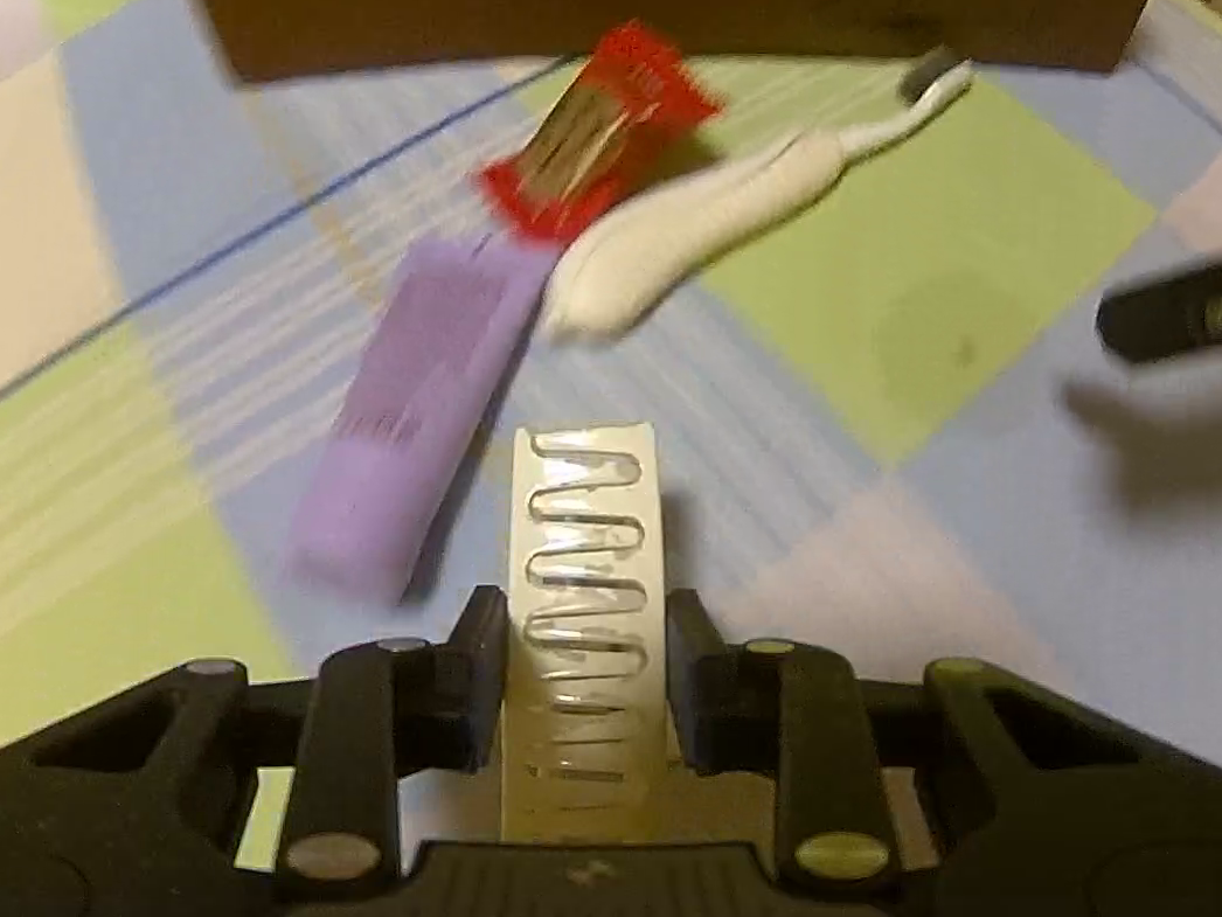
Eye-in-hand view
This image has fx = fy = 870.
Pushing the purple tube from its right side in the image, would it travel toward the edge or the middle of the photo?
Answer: the edge
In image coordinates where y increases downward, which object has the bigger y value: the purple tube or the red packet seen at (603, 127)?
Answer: the purple tube
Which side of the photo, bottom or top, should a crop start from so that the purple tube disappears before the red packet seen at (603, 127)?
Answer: bottom
